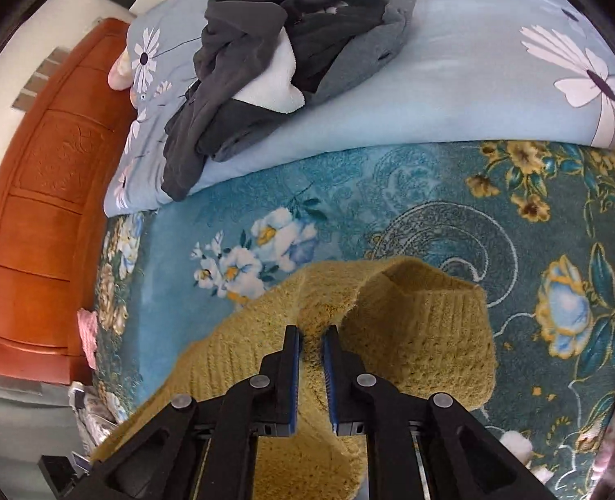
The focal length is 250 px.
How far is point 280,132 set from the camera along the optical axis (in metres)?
0.281

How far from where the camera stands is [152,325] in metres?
0.427

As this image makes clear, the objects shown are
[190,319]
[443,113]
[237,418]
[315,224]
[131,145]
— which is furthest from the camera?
[131,145]

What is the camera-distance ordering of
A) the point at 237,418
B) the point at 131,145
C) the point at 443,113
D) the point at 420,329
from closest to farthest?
the point at 237,418 → the point at 420,329 → the point at 443,113 → the point at 131,145

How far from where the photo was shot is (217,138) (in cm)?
27.4

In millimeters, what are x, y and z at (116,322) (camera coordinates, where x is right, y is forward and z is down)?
(-554, 550, 198)

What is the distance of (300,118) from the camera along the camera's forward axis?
0.266m

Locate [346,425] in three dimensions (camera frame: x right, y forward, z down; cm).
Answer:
(1.3, 6.5, 5.6)

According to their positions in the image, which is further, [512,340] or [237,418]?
[512,340]

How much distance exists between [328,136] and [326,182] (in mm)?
54

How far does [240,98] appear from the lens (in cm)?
23.5

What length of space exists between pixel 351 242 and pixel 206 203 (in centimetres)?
27.8

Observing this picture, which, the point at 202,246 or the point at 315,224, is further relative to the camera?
the point at 202,246

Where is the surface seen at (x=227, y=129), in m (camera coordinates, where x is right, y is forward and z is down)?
(-0.094, 0.265, -0.145)

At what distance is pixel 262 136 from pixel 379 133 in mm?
141

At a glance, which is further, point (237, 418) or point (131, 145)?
point (131, 145)

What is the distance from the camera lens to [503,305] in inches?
6.38

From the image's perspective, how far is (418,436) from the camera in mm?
60

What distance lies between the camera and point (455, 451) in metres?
0.042

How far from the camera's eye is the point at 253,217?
0.334m

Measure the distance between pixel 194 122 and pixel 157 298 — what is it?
0.345 m

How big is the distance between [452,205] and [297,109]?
201mm

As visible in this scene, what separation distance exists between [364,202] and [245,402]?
0.224 meters
